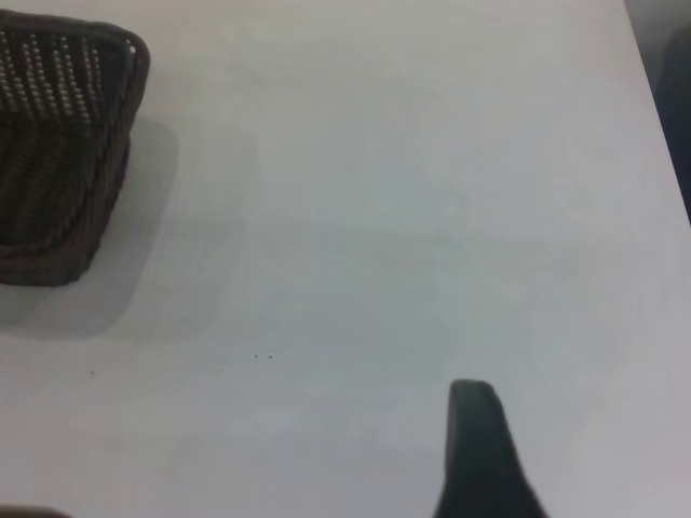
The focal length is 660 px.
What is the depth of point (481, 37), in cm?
64.0
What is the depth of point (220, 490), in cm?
41.1
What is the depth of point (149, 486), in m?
0.411
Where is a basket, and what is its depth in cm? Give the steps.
Location: (72, 75)
Edge pixels: (75, 21), (75, 280)
Apparent size = 280 - 21 = 259 px
Physical size ≈ 18.5 cm
Depth = focal length * physical size / apparent size = 660 * 18.5 / 259 = 47.1 cm
